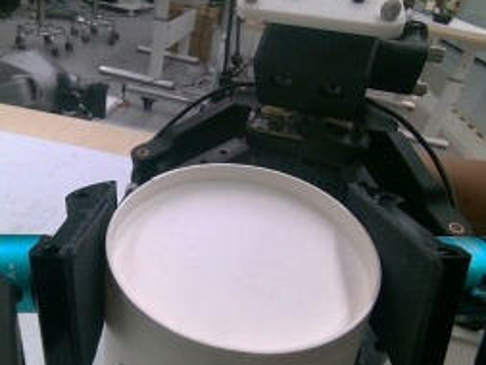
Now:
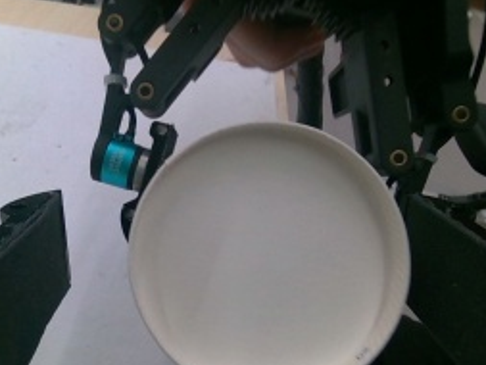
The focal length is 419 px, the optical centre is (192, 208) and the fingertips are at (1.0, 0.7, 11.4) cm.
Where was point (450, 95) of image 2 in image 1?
[439, 213]
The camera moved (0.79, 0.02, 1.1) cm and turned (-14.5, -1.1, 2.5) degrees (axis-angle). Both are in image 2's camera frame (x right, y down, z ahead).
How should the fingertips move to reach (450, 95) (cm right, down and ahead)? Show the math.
In image 1: (439, 213)
Lens distortion: small
With the camera's turn undone = (439, 213) rotated by (14.5, 1.1, -2.5) degrees = (456, 93)
Parallax in x = 456 - 450 = 6 px, too small to triangulate
Estimated depth: about 12.7 cm
Right of the camera = (x - centre x) * depth / focal length = (450 - 192) * 12.7 / 419 = 7.8 cm
Down from the camera = (y - centre y) * depth / focal length = (95 - 208) * 12.7 / 419 = -3.4 cm
From the fingertips = (right, down, depth) - fingertips = (7.8, -3.4, 12.7) - (1.0, 0.7, 11.4) = (6.8, -4.1, 1.3) cm
Is that point where the fingertips would close? no
